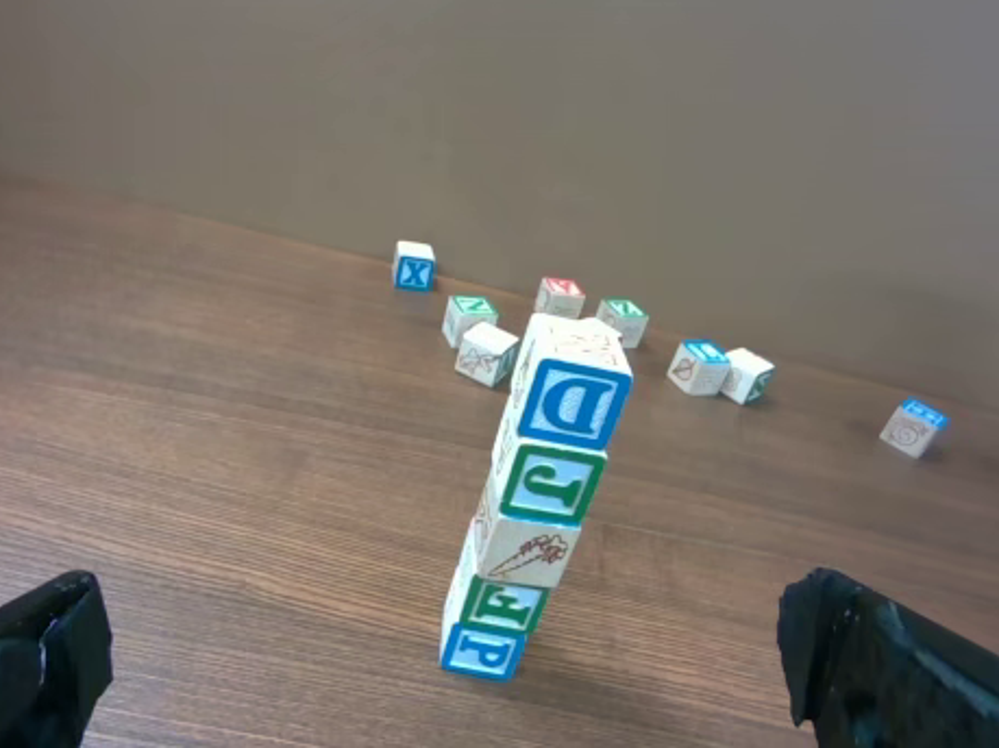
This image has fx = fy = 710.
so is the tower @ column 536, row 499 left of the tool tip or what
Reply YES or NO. NO.
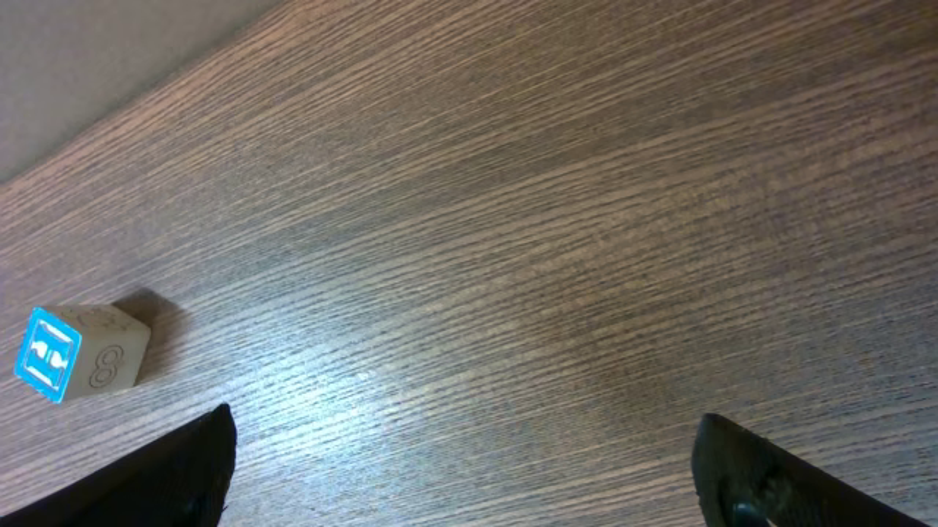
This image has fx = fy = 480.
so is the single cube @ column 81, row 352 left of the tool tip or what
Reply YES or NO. YES.
